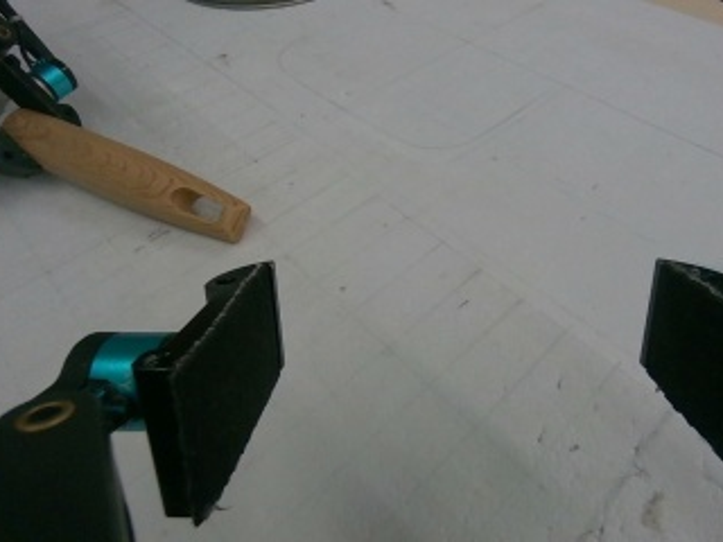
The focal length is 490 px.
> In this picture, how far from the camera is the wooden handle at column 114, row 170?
About 19.9 centimetres.
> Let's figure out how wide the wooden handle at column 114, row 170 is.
Probably around 2.2 centimetres.
